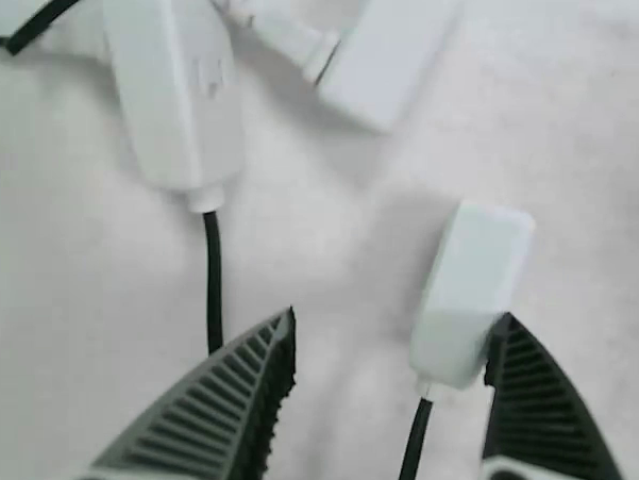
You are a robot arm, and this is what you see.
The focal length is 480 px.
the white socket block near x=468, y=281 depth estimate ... 5 inches
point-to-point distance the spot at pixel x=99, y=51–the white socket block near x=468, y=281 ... 4 inches
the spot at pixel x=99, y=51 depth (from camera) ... 5 inches
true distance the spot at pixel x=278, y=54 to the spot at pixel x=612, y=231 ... 4 inches
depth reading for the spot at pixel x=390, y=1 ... 4 inches
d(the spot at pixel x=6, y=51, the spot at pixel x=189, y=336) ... 4 inches
